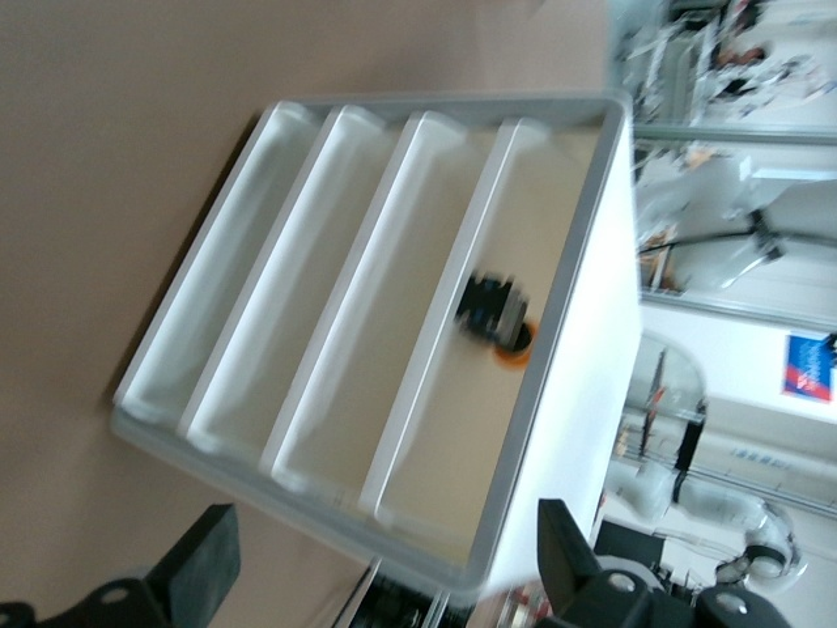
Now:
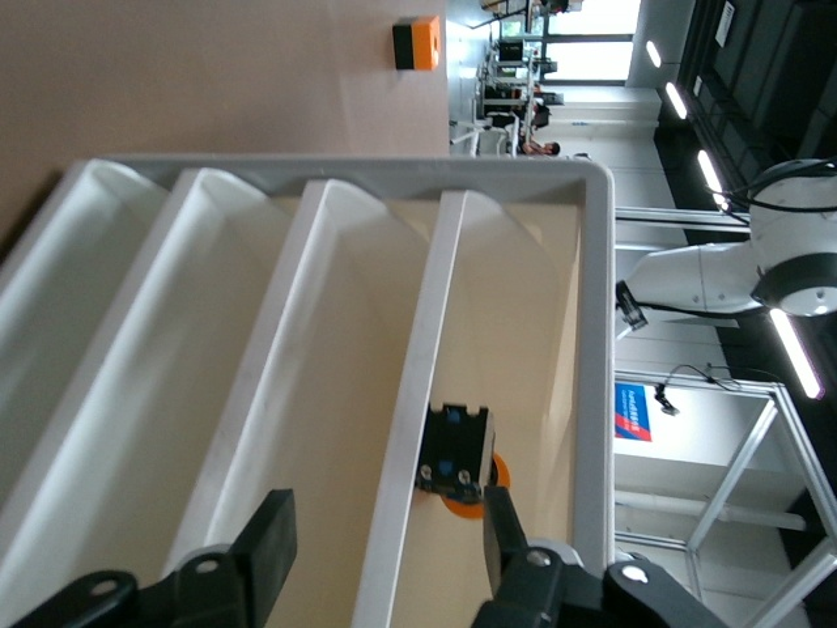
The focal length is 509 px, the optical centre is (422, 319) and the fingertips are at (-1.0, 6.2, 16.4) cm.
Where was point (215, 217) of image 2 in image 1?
[351, 142]
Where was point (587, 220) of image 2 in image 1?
[599, 144]
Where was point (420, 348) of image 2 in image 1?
[464, 235]
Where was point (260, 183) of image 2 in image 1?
[381, 115]
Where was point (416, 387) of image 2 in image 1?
[457, 261]
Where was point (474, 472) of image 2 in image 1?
[494, 323]
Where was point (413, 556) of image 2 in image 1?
[465, 386]
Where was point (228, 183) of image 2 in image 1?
[360, 117]
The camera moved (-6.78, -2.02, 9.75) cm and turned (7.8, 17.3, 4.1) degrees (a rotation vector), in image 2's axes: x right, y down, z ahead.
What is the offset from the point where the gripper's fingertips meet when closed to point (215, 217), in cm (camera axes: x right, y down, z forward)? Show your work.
Match in image 1: (351, 142)
Lens distortion: small
Without the rotation = (351, 142) rotated by (-7.8, -17.3, -4.1) degrees = (177, 215)
Disparity in x = 177 − 215 = -38 px
Pixels from centre = 177 − 422 = -245 px
Depth = (focal length × move right − pixels from centre × move ahead) / disparity = (509 × (-6.78) − (-245) × 9.75) / (-38) = (-3451.02 − (-2388.75)) / (-38) = -1062.27 / (-38) = 28.0 cm
Right of the camera ≈ -11.5 cm
Down from the camera ≈ -5.6 cm
From the fingertips = (right, down, depth) − fingertips = (-11.5, -5.6, 28.0) − (-1.0, 6.2, 16.4) = (-10.5, -11.8, 11.6) cm
If I closed now, would that point be between the fingertips? no
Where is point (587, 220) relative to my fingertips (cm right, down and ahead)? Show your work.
Match in image 1: (599, 144)
Lens distortion: small
Without the rotation = (599, 144) rotated by (-7.8, -17.3, -4.1) degrees = (426, 220)
Disparity in x = 426 − 587 = -161 px
Pixels from centre = 426 − 422 = 4 px
Depth = (focal length × move right − pixels from centre × move ahead) / disparity = (509 × (-6.78) − 4 × 9.75) / (-161) = (-3451.02 − 39) / (-161) = -3490.02 / (-161) = 21.7 cm
Right of the camera = (x − centre x) × depth / focal length = (587 − 422) × 21.7 / 509 = 7.0 cm
Down from the camera = (y − centre y) × depth / focal length = (220 − 319) × 21.7 / 509 = -4.2 cm
From the fingertips = (right, down, depth) − fingertips = (7.0, -4.2, 21.7) − (-1.0, 6.2, 16.4) = (8.0, -10.4, 5.3) cm
If I closed now, would that point be between the fingertips? no
